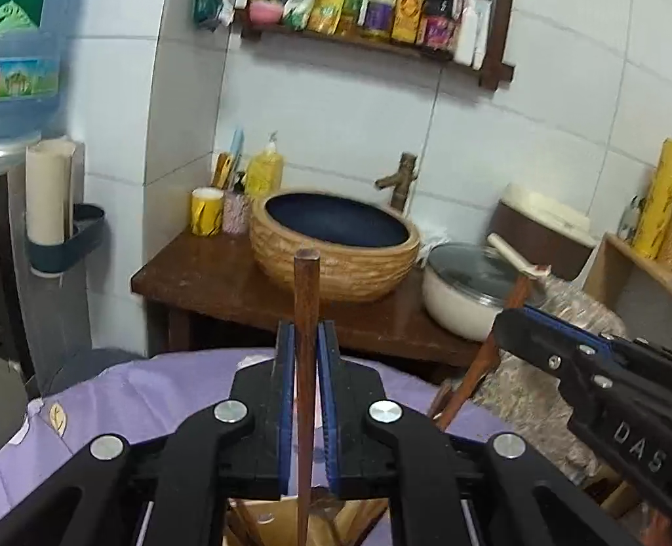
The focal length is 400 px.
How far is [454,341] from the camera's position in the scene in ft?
2.625

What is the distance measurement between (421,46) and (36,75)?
83.9 cm

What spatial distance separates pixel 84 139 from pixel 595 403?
2.950ft

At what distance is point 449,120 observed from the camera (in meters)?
1.014

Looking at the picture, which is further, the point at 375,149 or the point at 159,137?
the point at 375,149

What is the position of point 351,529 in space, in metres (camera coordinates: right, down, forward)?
(0.017, 0.222, 0.296)

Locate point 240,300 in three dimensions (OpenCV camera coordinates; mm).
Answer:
(-187, 56, 779)

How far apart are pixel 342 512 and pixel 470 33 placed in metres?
1.008

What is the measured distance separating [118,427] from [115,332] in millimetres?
558

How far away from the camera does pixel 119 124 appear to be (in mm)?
675

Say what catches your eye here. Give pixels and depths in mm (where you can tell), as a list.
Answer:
- dark wooden chopstick [305, 395]
- wooden counter [206, 284]: 805 mm
- woven basin [334, 244]

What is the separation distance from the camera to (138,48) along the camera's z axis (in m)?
0.607

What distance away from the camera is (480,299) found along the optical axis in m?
0.727

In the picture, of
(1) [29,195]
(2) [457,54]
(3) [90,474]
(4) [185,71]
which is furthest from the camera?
(2) [457,54]

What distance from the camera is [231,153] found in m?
1.027

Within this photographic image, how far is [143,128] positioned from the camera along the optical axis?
679 millimetres

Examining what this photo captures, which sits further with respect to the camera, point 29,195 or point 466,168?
point 466,168

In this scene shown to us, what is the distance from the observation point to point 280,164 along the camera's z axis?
1057mm
